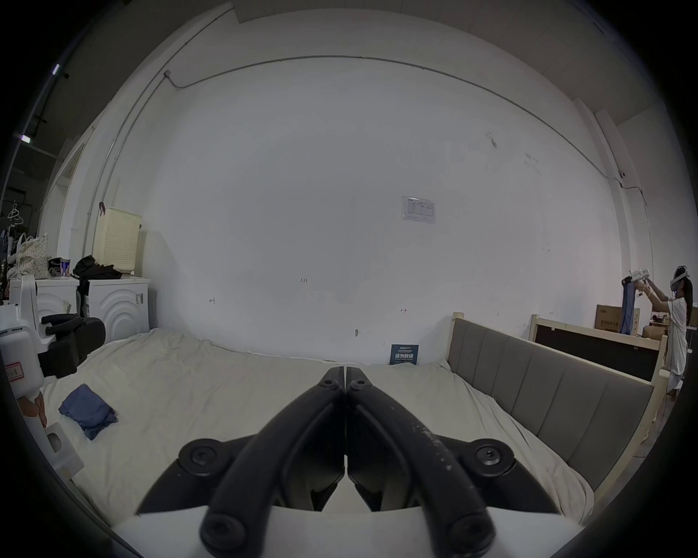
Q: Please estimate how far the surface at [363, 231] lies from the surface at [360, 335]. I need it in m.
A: Approximately 0.63 m.
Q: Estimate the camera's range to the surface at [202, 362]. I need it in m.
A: Approximately 0.81 m.
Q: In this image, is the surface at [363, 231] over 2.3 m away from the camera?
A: No.
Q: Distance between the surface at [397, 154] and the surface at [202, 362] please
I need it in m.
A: Approximately 1.71 m.
